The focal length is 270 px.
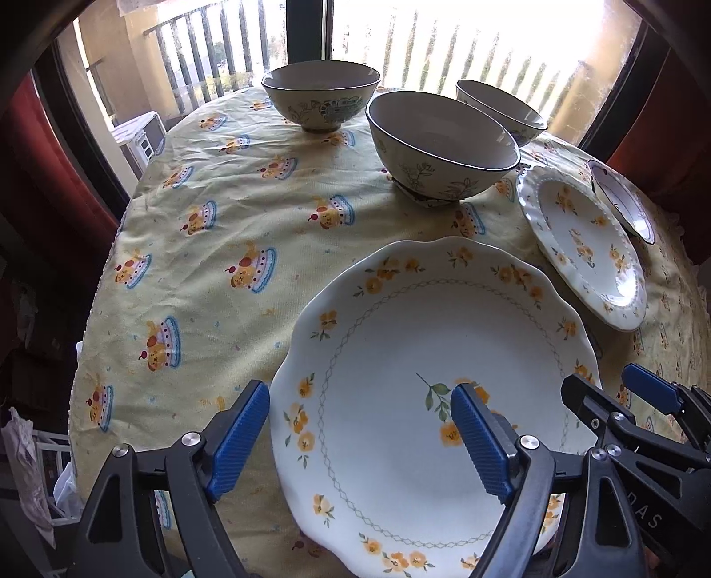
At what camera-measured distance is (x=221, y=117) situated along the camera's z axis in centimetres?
26.3

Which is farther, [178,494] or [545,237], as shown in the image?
[545,237]

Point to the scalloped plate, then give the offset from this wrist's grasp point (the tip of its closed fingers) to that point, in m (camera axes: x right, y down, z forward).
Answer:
(425, 355), offset (0.041, -0.008, 0.030)

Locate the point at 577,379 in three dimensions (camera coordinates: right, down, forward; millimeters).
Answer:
(114, 36, 105)

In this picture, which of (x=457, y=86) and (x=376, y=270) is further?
(x=457, y=86)

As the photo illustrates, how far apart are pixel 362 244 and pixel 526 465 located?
6.72 inches

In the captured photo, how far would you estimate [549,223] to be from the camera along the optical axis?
0.22 metres

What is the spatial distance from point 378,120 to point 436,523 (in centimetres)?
28.0

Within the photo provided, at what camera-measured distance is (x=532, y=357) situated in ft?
0.53

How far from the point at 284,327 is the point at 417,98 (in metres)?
0.23

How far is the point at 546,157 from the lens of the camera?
30.0cm

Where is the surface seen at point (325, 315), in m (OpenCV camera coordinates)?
(-0.017, 0.002, 0.140)

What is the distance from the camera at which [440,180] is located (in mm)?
163

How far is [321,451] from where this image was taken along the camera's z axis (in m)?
0.12

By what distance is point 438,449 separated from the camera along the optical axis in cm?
14.0

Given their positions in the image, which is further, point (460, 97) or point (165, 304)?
point (460, 97)

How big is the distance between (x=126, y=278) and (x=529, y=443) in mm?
274

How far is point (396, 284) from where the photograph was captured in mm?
161
